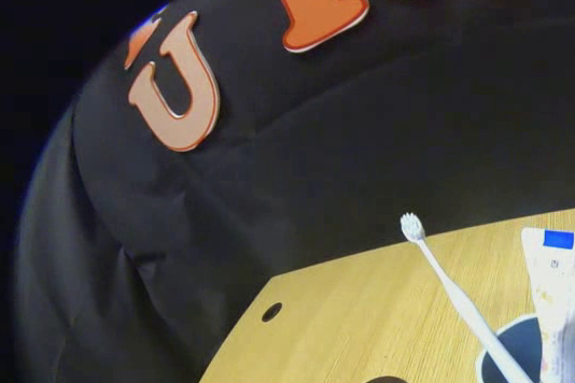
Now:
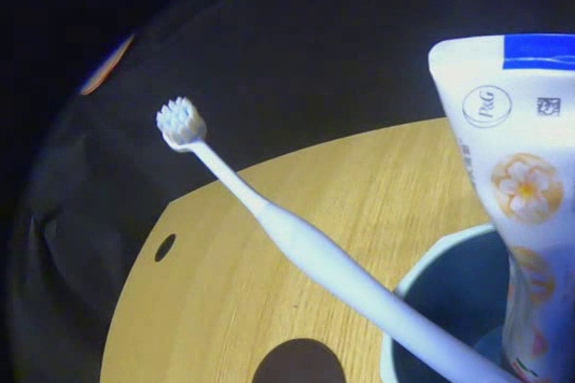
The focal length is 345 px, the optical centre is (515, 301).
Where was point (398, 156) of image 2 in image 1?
[462, 255]
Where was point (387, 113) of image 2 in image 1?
[452, 221]
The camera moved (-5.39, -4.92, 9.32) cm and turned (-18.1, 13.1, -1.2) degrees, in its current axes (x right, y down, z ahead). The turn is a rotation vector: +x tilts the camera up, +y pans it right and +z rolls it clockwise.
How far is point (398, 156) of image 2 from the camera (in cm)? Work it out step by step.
Match in image 1: (462, 255)
Lens distortion: too large to triangulate
Estimated depth ≈ 30.1 cm
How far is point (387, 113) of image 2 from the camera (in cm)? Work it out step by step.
Match in image 1: (452, 221)
Lens distortion: too large to triangulate
Estimated depth ≈ 31.7 cm
